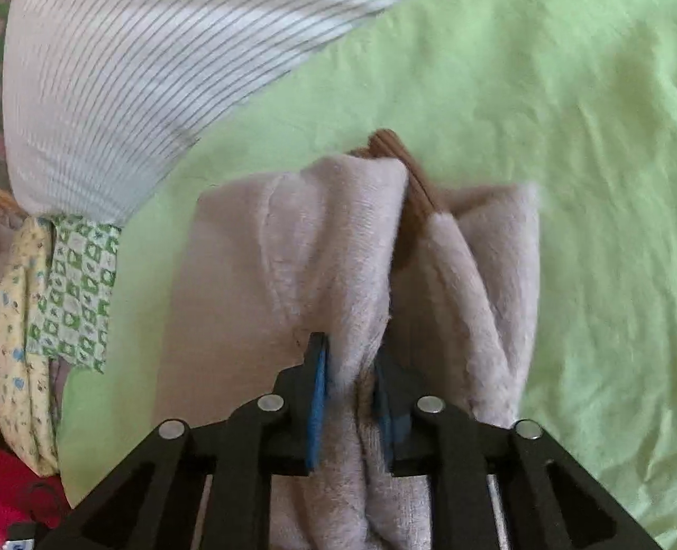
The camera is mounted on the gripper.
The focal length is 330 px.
Give me the depth of the fluffy pale pink garment at pixel <330, 247>. I need it in inches.
approximately 5.5 inches
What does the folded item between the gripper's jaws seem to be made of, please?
Soft, fuzzy fabric
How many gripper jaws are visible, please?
Two jaws
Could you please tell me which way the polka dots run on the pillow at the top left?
The pillow at the top left has stripes rather than polka dots.
